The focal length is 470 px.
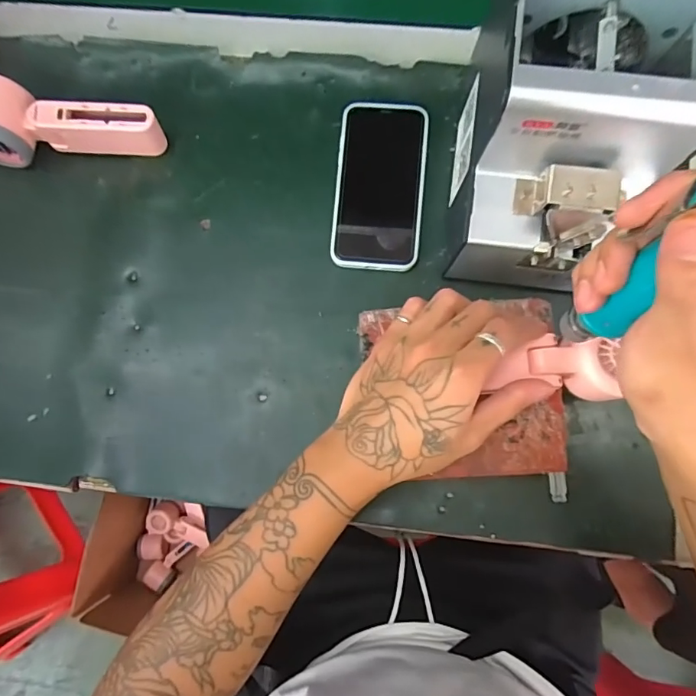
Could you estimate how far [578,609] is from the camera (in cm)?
52.5

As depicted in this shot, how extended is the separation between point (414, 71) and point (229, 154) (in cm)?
18.0

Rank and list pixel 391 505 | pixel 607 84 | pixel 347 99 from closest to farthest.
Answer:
pixel 607 84 < pixel 391 505 < pixel 347 99

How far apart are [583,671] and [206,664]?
1.358ft

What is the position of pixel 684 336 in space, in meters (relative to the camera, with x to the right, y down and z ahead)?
(0.139, -0.004, 0.206)

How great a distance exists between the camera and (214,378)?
40.1cm

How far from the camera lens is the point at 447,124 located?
43.9 cm

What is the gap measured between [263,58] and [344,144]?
113 mm

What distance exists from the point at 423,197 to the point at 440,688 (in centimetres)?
41.2

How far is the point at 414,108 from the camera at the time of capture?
17.06 inches

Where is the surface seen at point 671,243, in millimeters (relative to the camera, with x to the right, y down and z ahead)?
(119, -38, 186)

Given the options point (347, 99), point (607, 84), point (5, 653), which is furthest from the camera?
point (5, 653)

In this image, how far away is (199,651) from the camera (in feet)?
0.95

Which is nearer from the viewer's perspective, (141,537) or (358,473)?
(358,473)

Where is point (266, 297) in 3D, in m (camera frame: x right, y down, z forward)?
(-0.073, -0.044, 0.418)

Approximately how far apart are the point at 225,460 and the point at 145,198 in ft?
0.81

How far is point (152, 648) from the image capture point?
29.2cm

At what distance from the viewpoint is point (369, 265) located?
41.2cm

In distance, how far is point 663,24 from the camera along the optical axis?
32.5 centimetres

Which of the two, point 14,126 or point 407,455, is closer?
point 407,455

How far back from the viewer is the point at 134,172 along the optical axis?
425 mm

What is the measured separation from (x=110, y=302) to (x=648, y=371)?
1.307ft

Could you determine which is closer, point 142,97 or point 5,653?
point 142,97
